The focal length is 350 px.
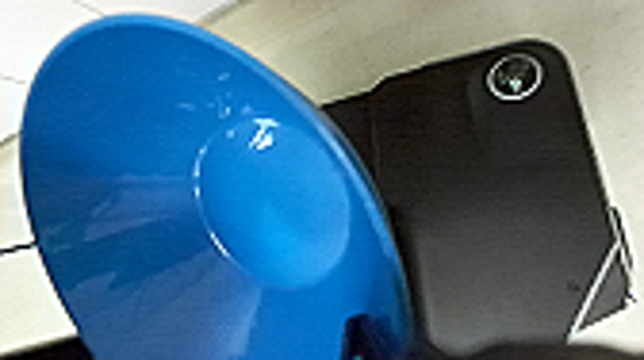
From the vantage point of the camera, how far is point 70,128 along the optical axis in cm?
16.0

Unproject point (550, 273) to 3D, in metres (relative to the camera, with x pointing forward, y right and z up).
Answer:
(0.348, 0.230, -0.095)

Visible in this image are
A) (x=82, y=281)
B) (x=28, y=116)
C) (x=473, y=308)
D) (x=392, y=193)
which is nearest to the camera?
(x=28, y=116)

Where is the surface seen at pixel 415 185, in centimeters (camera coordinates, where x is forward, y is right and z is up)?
(42.6, 11.6, -0.7)

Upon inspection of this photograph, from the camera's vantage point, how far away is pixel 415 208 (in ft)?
1.38

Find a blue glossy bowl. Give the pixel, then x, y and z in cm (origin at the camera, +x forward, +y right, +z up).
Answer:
(201, 201), at (19.7, -6.8, -1.2)

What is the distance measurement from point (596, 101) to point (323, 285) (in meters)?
0.62

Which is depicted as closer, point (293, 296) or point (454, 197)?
point (293, 296)

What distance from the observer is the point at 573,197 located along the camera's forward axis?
1.157 ft

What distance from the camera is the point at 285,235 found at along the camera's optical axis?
17.9 cm

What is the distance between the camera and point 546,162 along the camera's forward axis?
37.0 cm

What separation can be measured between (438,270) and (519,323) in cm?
9.1

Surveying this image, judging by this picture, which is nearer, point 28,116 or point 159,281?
point 28,116

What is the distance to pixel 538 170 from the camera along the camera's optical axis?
0.37m

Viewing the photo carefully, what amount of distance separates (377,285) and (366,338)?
20mm

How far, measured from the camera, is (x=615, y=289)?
325 mm

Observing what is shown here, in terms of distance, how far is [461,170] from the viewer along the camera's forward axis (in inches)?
16.02

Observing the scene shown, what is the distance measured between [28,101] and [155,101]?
2.02 inches
